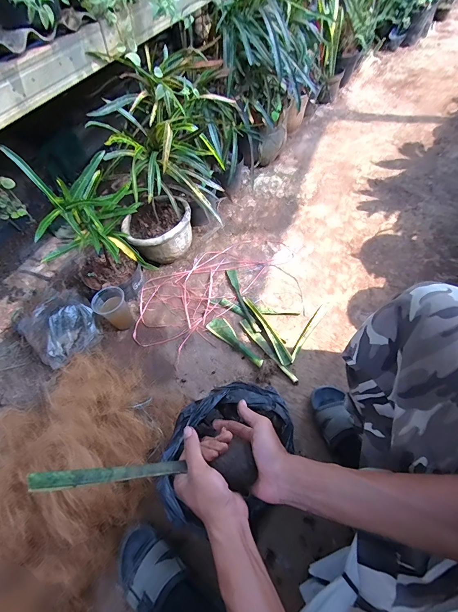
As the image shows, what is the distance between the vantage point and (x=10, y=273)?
1083mm

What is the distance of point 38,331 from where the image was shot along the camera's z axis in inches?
34.30

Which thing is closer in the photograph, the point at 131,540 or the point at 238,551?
the point at 238,551

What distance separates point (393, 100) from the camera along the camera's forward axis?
155.3 cm

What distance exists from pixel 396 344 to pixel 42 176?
1395mm

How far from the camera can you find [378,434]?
0.46 m

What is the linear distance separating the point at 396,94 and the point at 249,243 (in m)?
1.21

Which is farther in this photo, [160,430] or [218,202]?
[218,202]

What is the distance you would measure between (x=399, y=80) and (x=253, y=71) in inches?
43.76

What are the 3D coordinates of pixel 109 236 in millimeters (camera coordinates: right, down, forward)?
(-289, -168, 773)

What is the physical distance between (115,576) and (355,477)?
0.56 m

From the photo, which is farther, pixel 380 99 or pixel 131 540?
pixel 380 99

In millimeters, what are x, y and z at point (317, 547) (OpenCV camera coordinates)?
(174, 474, 630)

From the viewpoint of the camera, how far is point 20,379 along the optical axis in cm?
88.1

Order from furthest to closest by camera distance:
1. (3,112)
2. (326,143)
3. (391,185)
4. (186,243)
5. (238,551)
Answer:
(326,143) > (391,185) > (186,243) > (3,112) > (238,551)

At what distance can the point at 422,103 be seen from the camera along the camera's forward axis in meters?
1.47

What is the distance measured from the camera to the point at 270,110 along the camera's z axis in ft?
3.65

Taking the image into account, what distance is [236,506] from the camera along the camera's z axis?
0.39 meters

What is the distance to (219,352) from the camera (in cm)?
87.7

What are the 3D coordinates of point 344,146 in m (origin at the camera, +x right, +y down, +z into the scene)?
(0.481, -0.659, 1.328)

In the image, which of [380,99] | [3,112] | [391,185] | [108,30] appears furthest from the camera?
[380,99]

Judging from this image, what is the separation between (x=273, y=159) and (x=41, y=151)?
0.91 m

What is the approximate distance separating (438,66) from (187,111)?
5.307ft
